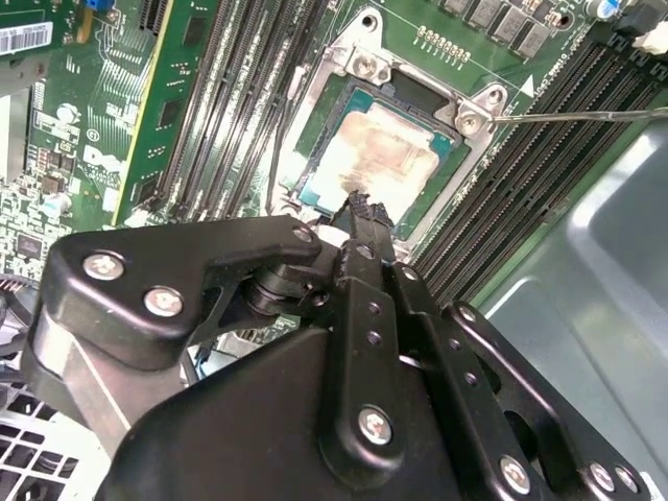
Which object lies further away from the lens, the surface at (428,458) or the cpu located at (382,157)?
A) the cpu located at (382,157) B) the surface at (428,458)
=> A
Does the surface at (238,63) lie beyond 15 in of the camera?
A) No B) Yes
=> A
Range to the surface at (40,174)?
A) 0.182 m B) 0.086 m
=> A
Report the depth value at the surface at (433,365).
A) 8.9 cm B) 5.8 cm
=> A
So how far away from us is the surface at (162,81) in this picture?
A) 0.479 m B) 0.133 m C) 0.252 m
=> B
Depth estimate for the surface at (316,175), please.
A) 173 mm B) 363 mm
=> A
